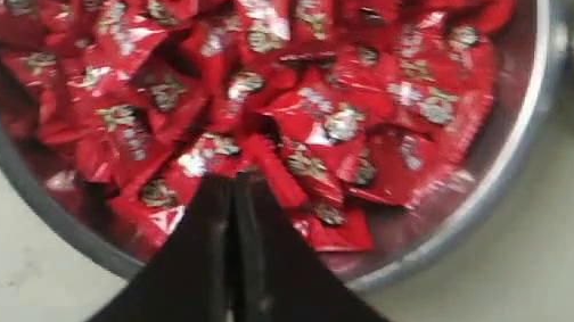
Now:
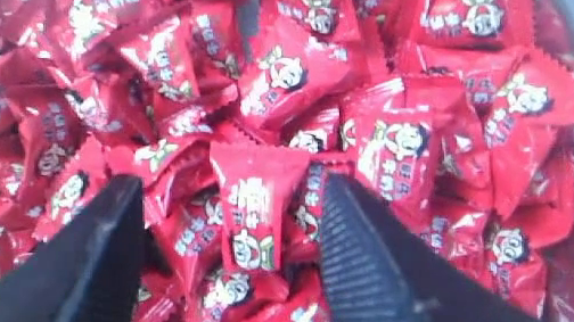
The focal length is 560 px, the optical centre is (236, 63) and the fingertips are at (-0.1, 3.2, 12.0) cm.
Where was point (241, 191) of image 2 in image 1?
out of view
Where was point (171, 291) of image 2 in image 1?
[202, 90]
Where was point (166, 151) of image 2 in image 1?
out of view
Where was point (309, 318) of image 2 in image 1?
[313, 90]
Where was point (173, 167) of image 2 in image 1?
out of view
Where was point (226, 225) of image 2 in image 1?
[242, 28]
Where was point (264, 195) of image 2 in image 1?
out of view
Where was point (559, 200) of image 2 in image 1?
out of view
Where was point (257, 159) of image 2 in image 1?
out of view
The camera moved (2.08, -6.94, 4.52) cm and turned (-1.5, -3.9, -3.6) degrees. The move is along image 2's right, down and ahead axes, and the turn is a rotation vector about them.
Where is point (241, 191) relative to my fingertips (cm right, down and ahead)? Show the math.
Match in image 1: out of view, so can't triangulate
Depth by eye ≈ 16.8 cm
Right of the camera = (x - centre x) * depth / focal length = (241 - 236) * 16.8 / 560 = 0.1 cm
Down from the camera = (y - centre y) * depth / focal length = (191 - 63) * 16.8 / 560 = 3.8 cm
From the fingertips = (right, down, depth) - fingertips = (0.1, 3.8, 16.8) - (-0.1, 3.2, 12.0) = (0.2, 0.6, 4.8) cm
Between the fingers? no
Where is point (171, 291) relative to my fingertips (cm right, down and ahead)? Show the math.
Match in image 1: (202, 90)
Lens distortion: small
Without the rotation = (202, 90) rotated by (1.5, 3.9, 3.6) degrees = (239, 74)
Shift in y = 74 - 291 = -217 px
Pixels from centre = 74 - 63 = 11 px
Depth = (focal length * move down - pixels from centre * move ahead) / shift = (560 * (-6.94) - 11 * 4.52) / (-217) = (-3886.4 - 49.72) / (-217) = -3936.12 / (-217) = 18.1 cm
Right of the camera = (x - centre x) * depth / focal length = (171 - 236) * 18.1 / 560 = -2.1 cm
Down from the camera = (y - centre y) * depth / focal length = (291 - 63) * 18.1 / 560 = 7.4 cm
From the fingertips = (right, down, depth) - fingertips = (-2.1, 7.4, 18.1) - (-0.1, 3.2, 12.0) = (-2.0, 4.2, 6.1) cm
Between the fingers? no
